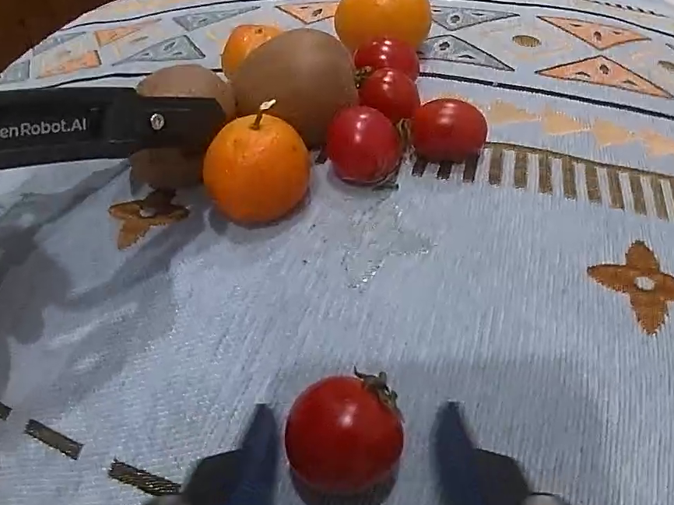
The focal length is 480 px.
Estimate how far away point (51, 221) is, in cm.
19.8
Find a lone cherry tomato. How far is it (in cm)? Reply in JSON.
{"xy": [346, 443], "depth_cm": 10.2}
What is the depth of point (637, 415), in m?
0.120
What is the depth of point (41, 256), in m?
0.184
